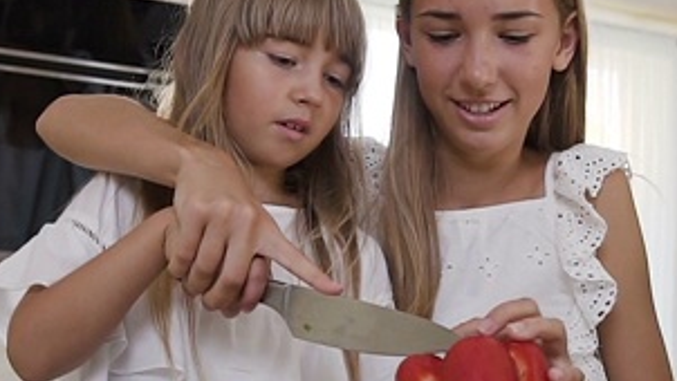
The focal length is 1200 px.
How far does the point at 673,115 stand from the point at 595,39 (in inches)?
12.1

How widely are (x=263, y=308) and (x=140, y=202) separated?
5.5 inches

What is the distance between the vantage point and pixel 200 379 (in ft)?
3.30

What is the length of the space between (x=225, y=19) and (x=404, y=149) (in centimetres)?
22

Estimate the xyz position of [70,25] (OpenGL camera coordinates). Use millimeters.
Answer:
(-462, 284, -2144)

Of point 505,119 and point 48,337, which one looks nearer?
point 48,337

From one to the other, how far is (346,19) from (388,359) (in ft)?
0.99

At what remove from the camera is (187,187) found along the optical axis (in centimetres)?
83

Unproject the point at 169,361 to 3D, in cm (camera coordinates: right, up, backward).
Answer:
(-14, -14, -99)

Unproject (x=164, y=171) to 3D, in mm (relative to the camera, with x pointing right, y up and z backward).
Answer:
(-124, 13, -877)

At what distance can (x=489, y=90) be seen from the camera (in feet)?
3.46

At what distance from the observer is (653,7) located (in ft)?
10.5

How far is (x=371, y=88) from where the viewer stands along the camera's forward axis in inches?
111

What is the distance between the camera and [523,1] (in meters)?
1.08

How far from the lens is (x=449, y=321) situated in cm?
113

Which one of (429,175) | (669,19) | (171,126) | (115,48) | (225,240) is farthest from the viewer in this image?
(669,19)

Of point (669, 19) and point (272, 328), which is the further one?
point (669, 19)

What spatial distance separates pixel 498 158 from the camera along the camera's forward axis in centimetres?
116

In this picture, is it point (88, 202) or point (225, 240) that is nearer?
point (225, 240)

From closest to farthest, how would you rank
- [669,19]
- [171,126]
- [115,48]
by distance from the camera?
[171,126]
[115,48]
[669,19]

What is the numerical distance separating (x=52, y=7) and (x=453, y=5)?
1218 millimetres

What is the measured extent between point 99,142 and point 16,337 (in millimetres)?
159

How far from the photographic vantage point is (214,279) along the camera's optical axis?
2.60ft
